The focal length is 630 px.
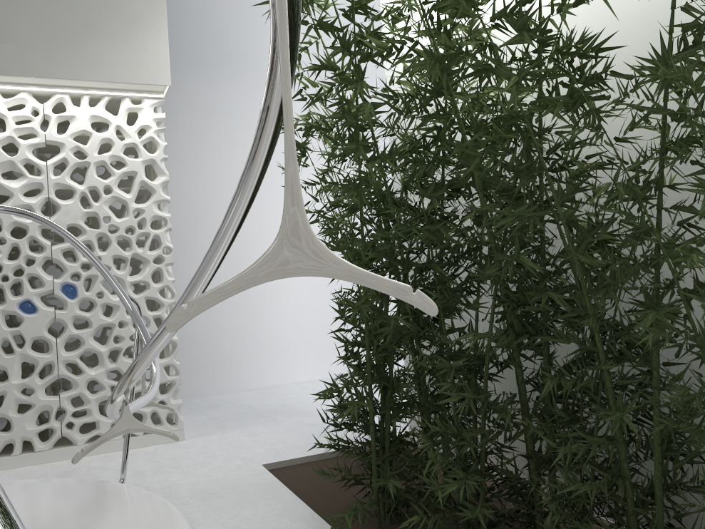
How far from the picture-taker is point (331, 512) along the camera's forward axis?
3.86 m

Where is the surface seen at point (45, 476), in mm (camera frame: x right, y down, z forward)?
(-2361, 1629, 4875)

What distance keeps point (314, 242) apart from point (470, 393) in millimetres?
2228

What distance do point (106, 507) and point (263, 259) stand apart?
3276 millimetres

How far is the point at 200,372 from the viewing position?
317 inches

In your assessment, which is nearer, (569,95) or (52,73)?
(569,95)

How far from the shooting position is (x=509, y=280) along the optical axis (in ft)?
9.92

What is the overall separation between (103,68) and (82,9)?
49 cm

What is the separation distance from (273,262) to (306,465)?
4203mm

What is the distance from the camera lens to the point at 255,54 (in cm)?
852

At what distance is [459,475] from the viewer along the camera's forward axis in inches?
117

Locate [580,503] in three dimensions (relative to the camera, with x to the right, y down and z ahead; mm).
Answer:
(1008, 1057, 2795)

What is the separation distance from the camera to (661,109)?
1.81 meters

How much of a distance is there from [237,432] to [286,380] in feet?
8.56

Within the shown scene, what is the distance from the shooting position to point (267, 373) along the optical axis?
8396mm

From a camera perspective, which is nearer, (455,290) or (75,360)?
(455,290)

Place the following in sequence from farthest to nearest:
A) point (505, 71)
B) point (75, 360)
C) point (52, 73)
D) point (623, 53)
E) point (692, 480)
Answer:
point (75, 360) > point (52, 73) > point (623, 53) > point (692, 480) > point (505, 71)

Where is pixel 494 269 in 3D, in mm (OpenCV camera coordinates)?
(625, 23, 2781)

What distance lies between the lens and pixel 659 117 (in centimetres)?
294

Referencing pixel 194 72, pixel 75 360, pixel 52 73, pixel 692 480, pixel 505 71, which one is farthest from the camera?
pixel 194 72

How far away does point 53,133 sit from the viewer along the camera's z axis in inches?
212

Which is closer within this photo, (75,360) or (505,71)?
(505,71)

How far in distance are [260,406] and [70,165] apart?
10.7 ft
